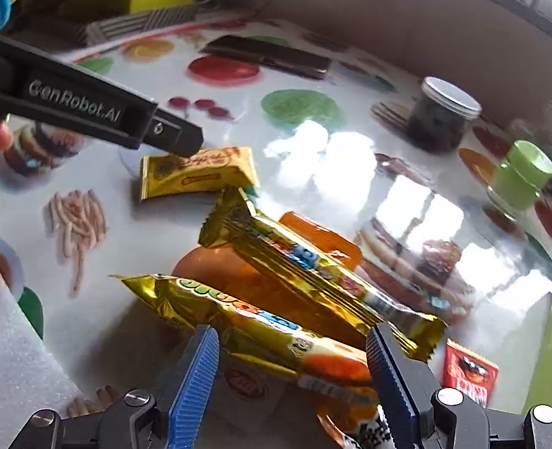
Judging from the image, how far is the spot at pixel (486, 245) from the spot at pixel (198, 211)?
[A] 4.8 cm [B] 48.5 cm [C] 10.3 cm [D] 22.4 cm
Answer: [D] 22.4 cm
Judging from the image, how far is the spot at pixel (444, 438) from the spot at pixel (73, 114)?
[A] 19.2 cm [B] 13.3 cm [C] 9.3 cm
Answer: [B] 13.3 cm
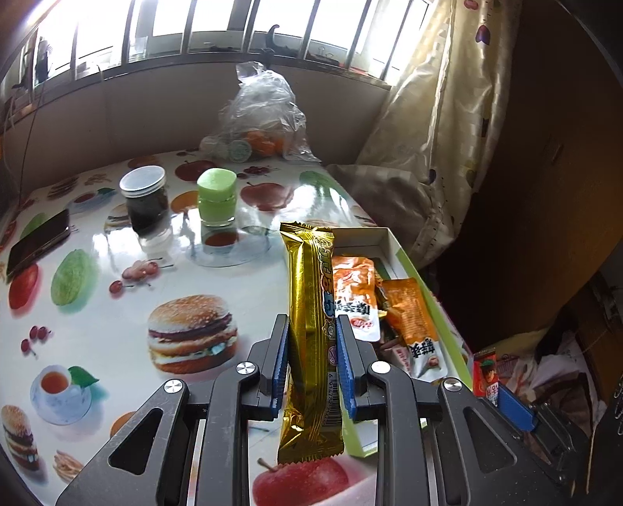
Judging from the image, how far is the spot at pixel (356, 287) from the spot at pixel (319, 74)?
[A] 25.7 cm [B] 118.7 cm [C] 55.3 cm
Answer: [C] 55.3 cm
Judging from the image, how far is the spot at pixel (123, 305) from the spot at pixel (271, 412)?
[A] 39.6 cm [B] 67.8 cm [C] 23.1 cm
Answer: [C] 23.1 cm
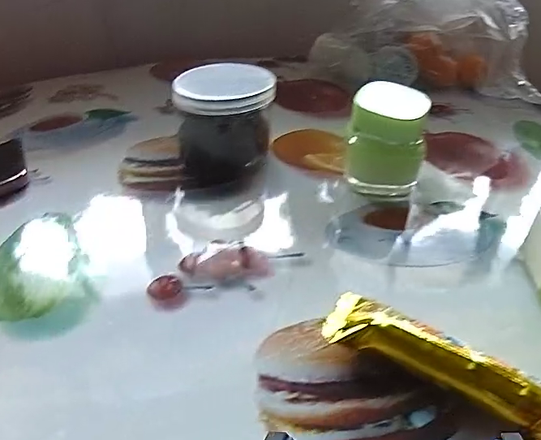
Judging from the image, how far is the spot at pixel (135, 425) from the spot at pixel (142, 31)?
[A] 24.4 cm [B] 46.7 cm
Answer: [B] 46.7 cm
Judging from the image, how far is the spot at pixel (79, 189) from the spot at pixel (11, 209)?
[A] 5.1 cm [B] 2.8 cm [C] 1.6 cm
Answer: [A] 5.1 cm
